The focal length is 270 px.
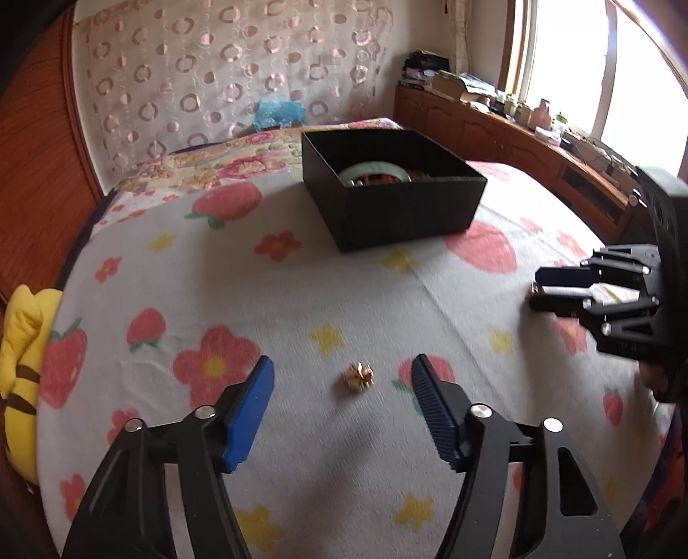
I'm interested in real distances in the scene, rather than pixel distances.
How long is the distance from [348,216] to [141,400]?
175mm

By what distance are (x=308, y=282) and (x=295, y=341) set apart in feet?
0.15

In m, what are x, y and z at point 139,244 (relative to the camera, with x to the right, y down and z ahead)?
(-0.200, -0.048, 0.199)

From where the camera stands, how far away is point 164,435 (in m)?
0.06

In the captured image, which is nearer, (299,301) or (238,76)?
(299,301)

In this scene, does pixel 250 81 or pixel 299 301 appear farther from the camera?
pixel 250 81

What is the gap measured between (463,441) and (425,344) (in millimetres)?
89

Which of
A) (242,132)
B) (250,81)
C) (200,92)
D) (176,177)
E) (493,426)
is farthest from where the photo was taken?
(242,132)

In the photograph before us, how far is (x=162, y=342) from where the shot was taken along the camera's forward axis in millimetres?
139

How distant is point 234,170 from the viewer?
2.936 ft

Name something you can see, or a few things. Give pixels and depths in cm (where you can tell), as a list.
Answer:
- black open box (389, 189): 16.0 cm
- pale green bangle (373, 171)
- patterned curtain (224, 69)
- yellow plush toy (22, 366)
- white cloth (301, 293): 16.9 cm
- wooden cabinet (516, 142): 101.6 cm

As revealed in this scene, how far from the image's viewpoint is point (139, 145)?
1263 mm

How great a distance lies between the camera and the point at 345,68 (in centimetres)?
144.5

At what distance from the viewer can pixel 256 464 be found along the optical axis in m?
0.10

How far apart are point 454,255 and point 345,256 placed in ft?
0.29

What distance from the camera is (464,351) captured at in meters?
0.15

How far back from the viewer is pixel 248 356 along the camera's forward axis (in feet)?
0.46

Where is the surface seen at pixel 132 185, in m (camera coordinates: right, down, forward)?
(-0.873, -0.444, 0.763)
